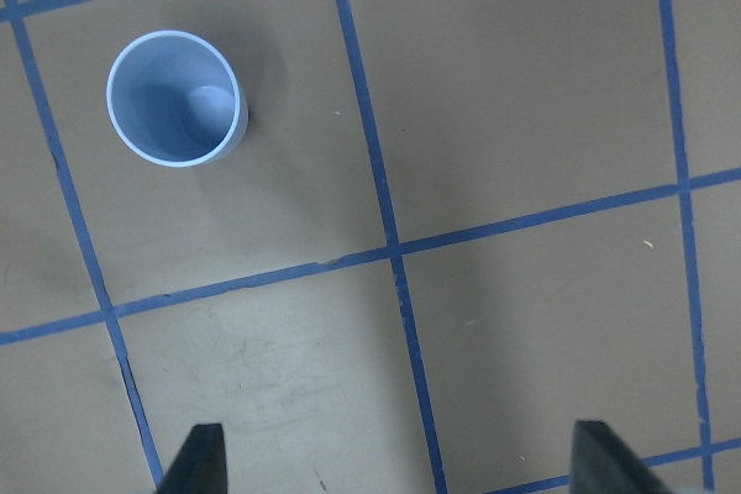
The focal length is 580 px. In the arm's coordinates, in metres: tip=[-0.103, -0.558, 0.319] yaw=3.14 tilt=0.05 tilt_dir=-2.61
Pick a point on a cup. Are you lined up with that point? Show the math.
Cup: at (177, 104)
Where the gripper would land: (361, 273)
Gap right in the picture: about -0.135 m
Gap up in the picture: about 0.131 m
Picture right, in the arm's axes = (cos(yaw), sin(yaw)) = (cos(3.14), sin(3.14)) = (-1.000, 0.002)
Picture up, in the arm's axes = (-sin(yaw), cos(yaw)) = (-0.002, -1.000)
Move = gap right * picture right + gap up * picture up = -0.135 * (-1.000, 0.002) + 0.131 * (-0.002, -1.000) = (0.135, -0.131) m
Target = tip + move = (-0.103, -0.558) + (0.135, -0.131) = (0.032, -0.689) m
Length of the move = sqrt(0.135^2 + (-0.131)^2) = 0.188 m
Lined up (within 0.02 m)? 0.188 >= 0.02, so no
